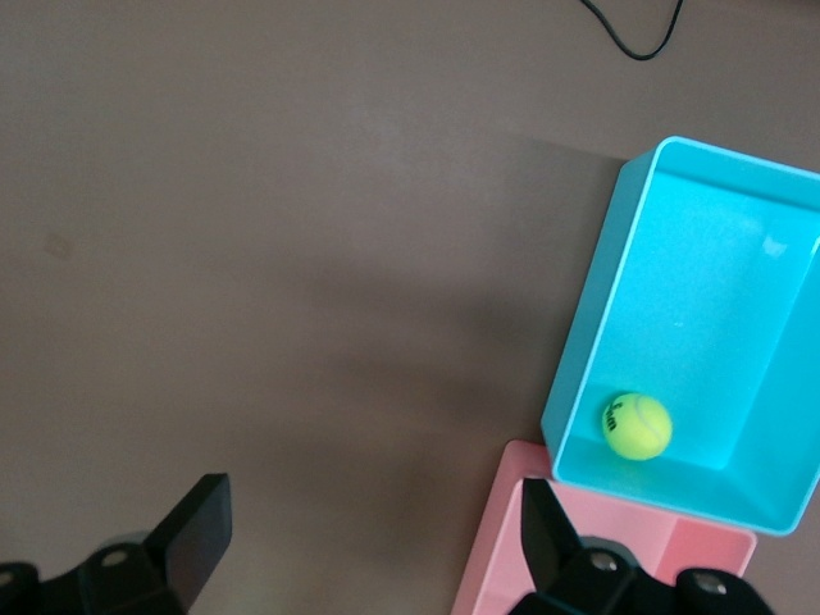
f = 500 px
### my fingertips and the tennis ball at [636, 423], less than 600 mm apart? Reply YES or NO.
YES.

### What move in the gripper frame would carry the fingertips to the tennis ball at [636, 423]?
Right: 240 mm, down: 94 mm, forward: 325 mm.

